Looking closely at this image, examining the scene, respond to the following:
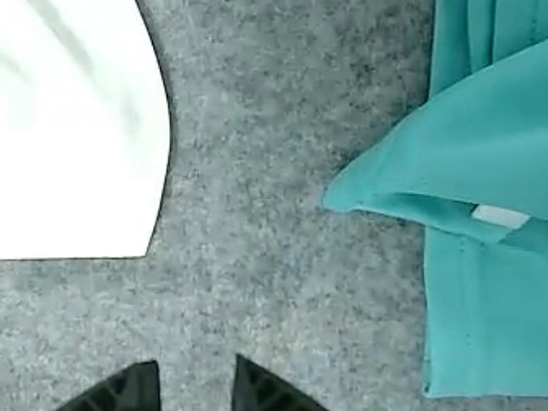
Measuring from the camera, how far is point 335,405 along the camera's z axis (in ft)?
0.758

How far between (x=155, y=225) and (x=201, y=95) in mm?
42

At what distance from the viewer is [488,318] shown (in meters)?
0.216

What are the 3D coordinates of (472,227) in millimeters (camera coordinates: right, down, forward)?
(56, 7, 216)

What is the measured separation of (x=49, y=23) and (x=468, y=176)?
125mm

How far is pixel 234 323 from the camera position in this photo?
227mm

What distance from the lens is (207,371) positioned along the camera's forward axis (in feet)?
0.752

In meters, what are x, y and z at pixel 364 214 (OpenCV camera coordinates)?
(0.027, 0.003, 0.226)

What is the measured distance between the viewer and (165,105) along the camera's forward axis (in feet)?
0.708

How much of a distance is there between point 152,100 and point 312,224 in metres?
0.060

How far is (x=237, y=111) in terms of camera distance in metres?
0.221

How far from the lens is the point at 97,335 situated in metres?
0.228

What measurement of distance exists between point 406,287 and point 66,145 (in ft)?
0.361

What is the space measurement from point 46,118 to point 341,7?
9.1 cm

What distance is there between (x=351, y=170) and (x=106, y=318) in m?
0.088

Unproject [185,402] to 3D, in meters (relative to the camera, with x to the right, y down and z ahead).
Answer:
(-0.028, 0.063, 0.230)

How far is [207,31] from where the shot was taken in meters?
0.219

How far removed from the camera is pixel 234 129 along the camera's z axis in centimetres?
22.2
